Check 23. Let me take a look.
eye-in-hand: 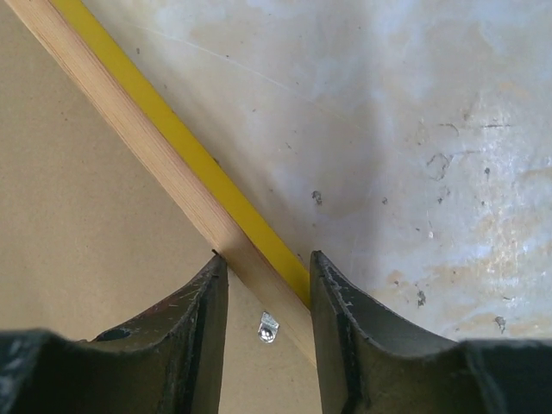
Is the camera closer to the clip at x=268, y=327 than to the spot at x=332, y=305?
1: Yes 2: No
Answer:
2
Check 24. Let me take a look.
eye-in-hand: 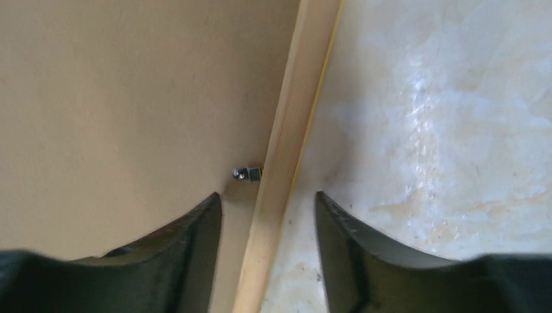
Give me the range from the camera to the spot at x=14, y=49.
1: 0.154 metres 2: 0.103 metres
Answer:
1
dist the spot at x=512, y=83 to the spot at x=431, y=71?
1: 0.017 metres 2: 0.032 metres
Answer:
2
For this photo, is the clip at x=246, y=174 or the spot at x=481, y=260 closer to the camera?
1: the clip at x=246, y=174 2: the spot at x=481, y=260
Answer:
2
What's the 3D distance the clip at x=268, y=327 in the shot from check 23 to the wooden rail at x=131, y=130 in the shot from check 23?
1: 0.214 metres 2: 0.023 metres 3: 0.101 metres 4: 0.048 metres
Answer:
3
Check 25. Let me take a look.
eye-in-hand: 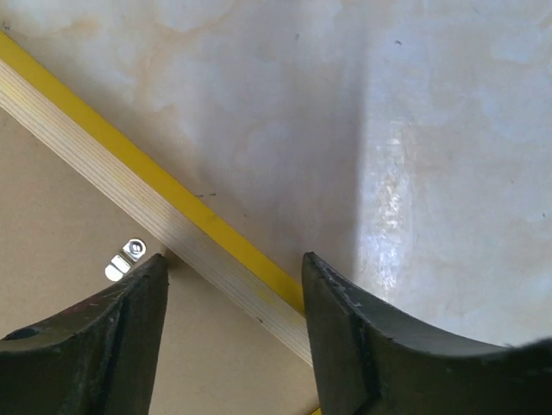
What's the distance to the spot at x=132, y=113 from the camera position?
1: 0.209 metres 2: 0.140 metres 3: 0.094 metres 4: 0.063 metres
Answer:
2
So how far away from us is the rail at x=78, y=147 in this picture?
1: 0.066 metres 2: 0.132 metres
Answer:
2
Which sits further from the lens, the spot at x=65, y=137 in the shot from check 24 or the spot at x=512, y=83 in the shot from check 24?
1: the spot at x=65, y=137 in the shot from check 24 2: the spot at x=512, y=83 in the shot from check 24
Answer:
1
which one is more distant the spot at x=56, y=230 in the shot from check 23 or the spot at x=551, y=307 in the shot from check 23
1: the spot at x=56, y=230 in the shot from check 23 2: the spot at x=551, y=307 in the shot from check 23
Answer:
1
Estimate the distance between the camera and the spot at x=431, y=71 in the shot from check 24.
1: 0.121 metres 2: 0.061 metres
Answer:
1
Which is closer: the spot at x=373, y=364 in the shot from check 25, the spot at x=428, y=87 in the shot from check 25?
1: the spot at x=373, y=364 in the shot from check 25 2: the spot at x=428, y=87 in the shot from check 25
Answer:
1
